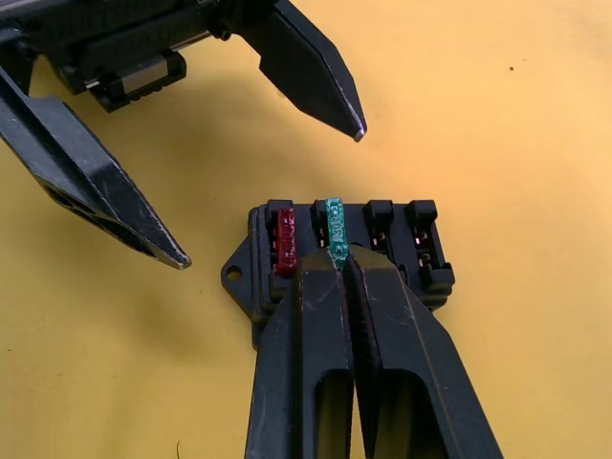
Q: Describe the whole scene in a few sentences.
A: Black gripper jaws reach in from the bottom of the view over a small black holder with slots, which has a red piece and a teal piece in it. Another pair of black, pointed gripper fingers is open at the upper left. Everything is set against a plain yellow-orange surface.
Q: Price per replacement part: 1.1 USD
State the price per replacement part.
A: 1.1 USD
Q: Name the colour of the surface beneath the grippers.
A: Yellow-orange
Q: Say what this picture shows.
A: Two black grippers are near a small slotted black holder containing coloured pieces on a plain surface.
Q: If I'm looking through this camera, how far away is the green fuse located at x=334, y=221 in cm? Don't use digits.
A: Twelve centimetres
